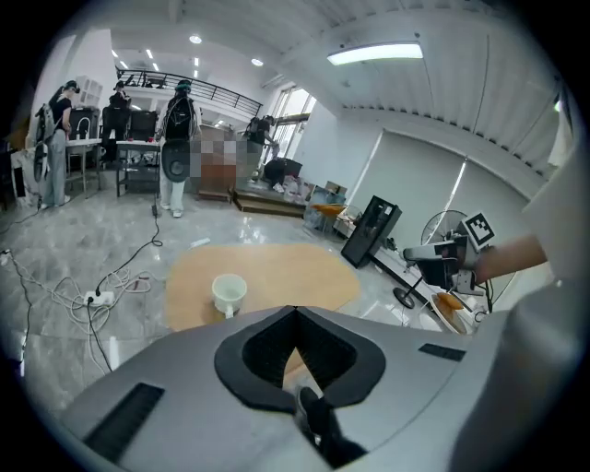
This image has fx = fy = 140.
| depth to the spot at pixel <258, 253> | 2.5 feet |
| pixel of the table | <276, 272> |
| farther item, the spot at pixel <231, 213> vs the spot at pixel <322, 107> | the spot at pixel <322, 107> |
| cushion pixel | no cushion in this image |
